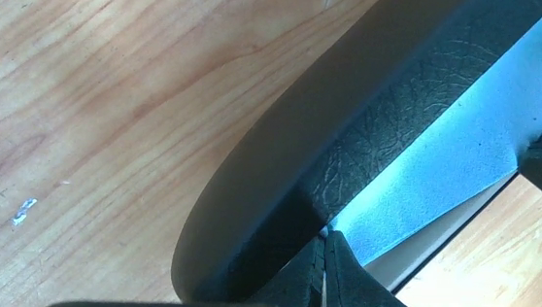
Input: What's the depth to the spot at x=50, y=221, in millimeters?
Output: 128 millimeters
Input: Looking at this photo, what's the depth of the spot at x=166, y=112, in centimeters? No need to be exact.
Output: 13 centimeters
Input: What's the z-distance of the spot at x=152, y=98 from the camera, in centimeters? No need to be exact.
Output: 13 centimeters
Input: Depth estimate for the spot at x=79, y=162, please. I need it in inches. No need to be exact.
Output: 5 inches
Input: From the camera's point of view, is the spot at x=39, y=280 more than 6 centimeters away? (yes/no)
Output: yes
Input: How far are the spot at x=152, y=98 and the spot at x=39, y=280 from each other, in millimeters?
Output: 65 millimeters
